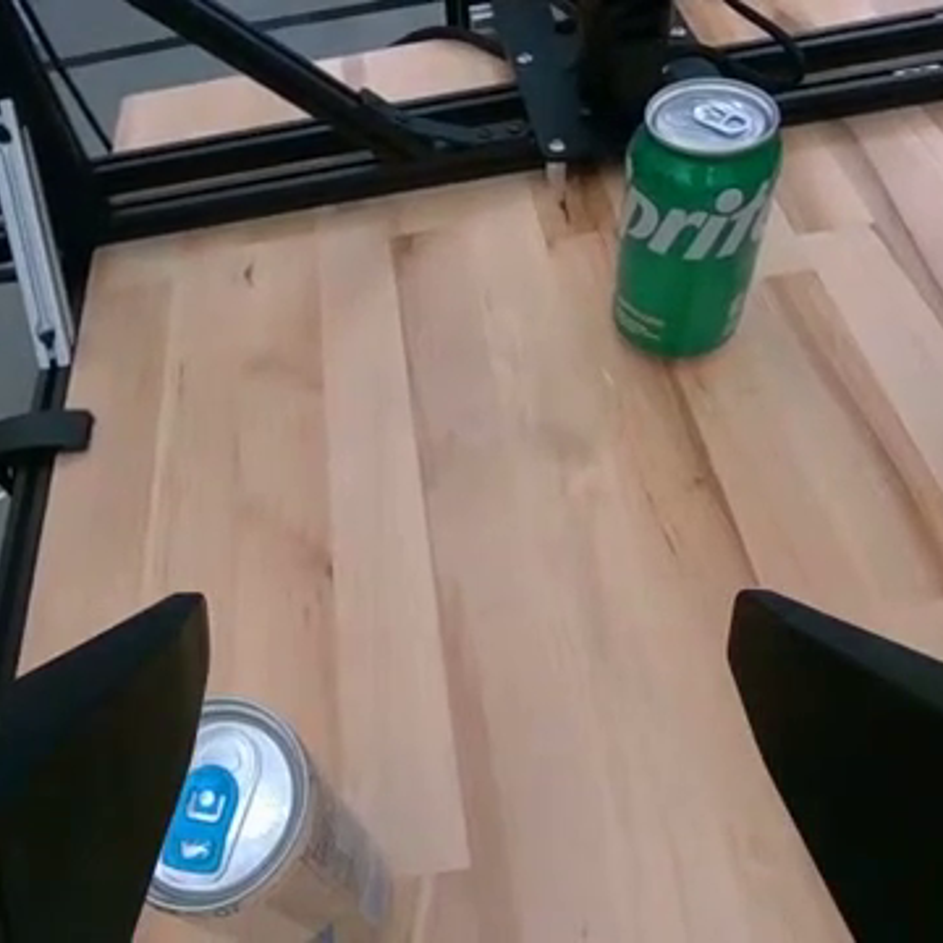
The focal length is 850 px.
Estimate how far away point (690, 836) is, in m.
0.31
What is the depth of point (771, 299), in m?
0.46
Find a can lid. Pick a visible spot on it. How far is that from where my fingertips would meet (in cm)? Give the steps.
Where the fingertips would meet: at (481, 622), depth ≈ 10.9 cm
Can lid: at (711, 116), depth ≈ 35.8 cm
Ahead = object depth - fingertip depth = 35.8 - 10.9 = 24.9 cm
Right of the fingertips ≈ 12.2 cm
Down from the fingertips ≈ -17.1 cm
Total distance = √(ahead² + right² + down²) = √(24.9² + 12.2² + (-17.1)²) = 32.6 cm
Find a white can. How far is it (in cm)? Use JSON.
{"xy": [268, 868], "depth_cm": 19.9}
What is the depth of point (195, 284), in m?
0.53
